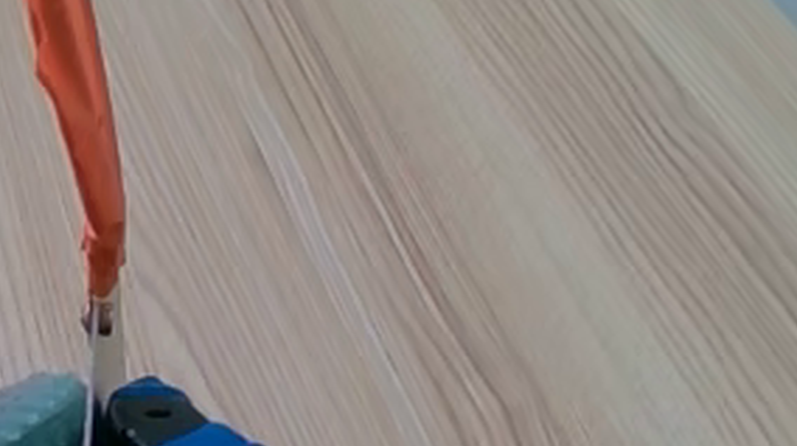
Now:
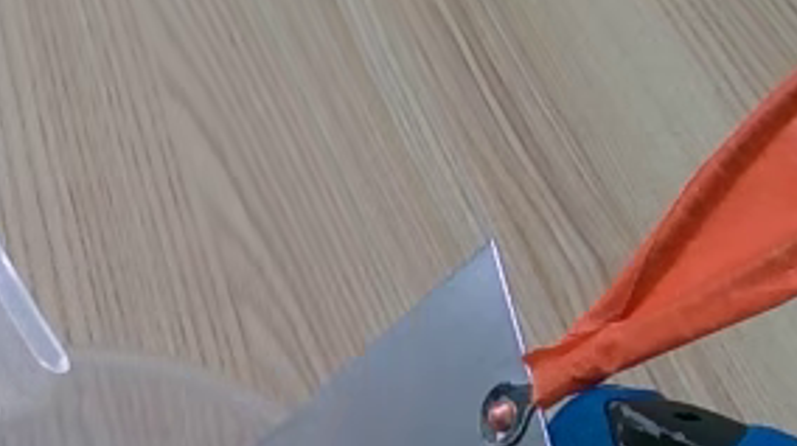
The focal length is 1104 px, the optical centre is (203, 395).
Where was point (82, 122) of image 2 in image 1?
[70, 318]
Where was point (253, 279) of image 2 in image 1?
hidden
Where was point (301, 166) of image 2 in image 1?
[253, 343]
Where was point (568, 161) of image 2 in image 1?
[477, 319]
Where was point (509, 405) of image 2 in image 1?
moved
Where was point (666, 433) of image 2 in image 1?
on the gripper
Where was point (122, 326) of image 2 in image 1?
out of view
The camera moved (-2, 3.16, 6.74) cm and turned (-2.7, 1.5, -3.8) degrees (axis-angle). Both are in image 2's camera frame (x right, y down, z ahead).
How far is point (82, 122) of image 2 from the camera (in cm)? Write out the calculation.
Match in image 1: (70, 318)
Lens distortion: small
With the camera's turn undone = (70, 318) rotated by (2.7, -1.5, 3.8) degrees = (47, 255)
Disparity in y = 255 − 122 = 133 px
Pixels from centre = 255 − 395 = -140 px
Depth = (focal length × move down − pixels from centre × move ahead) / disparity = (1104 × 3.16 − (-140) × 6.74) / 133 = (3488.64 − (-943.6)) / 133 = 4432.24 / 133 = 33.3 cm
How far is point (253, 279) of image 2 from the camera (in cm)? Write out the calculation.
Match in image 1: hidden, so can't triangulate
Estimated depth ≈ 30.2 cm
